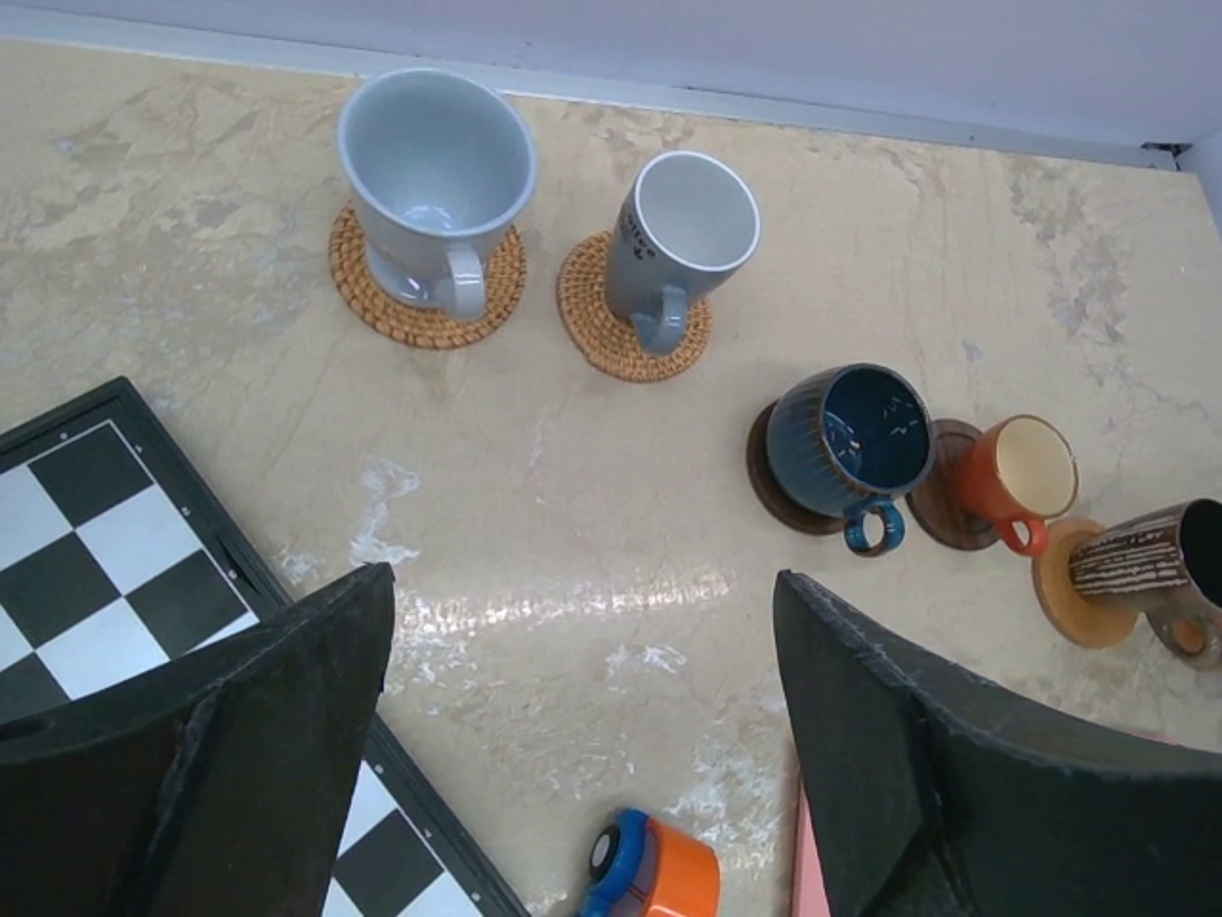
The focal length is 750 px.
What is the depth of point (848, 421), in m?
0.458
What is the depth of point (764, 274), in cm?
49.6
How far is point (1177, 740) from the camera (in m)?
0.506
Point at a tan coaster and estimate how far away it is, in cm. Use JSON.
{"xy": [430, 329], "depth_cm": 40.5}
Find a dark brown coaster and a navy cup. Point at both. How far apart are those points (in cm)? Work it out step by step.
Dark brown coaster: pixel (948, 524), depth ≈ 48.2 cm
Navy cup: pixel (850, 438), depth ≈ 46.3 cm
Gap across the image ≈ 8.9 cm
Depth gap = 48.2 − 46.3 = 1.9 cm
Distance = √(gap across the image² + depth gap²) = √(8.9² + 1.9²) = 9.1 cm
